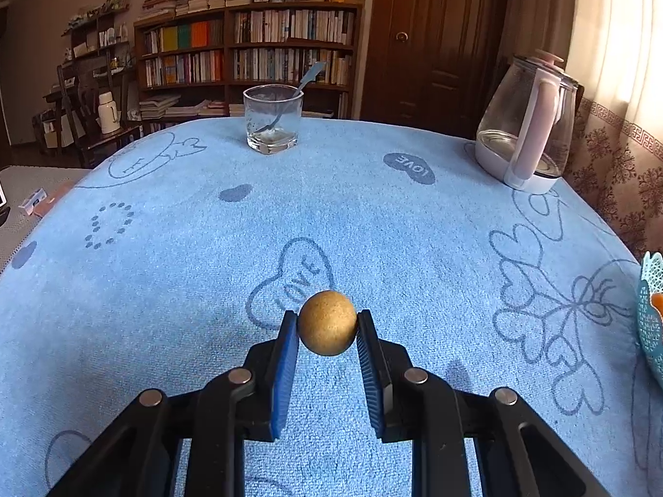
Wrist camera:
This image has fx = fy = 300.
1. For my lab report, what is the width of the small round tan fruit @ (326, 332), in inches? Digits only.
0.9
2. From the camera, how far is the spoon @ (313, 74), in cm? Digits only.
29.5
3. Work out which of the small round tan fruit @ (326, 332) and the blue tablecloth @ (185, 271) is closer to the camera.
small round tan fruit
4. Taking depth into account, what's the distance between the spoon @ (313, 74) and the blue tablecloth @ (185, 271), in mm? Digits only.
245
